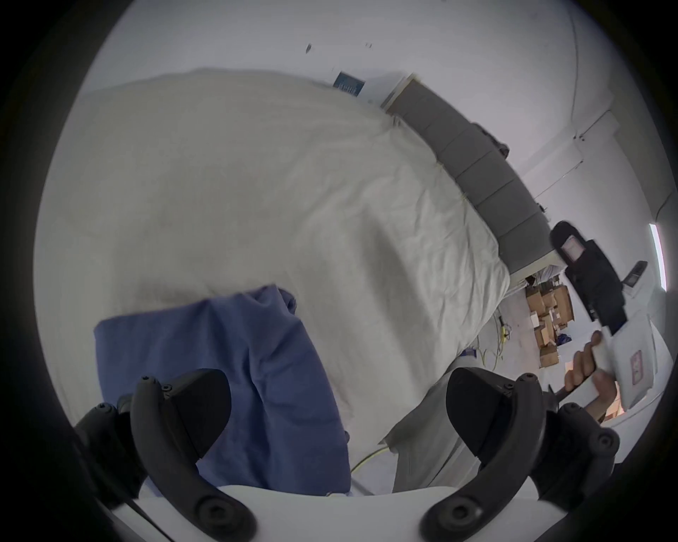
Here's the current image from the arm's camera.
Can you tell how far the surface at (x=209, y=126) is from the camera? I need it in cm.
~26.1cm
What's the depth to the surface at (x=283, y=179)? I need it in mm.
~298mm
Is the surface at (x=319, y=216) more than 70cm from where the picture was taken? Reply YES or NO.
NO
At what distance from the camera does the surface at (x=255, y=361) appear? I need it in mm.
~160mm
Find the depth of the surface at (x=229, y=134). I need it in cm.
~27.8cm
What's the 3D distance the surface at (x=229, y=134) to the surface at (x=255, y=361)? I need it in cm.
~38.0cm
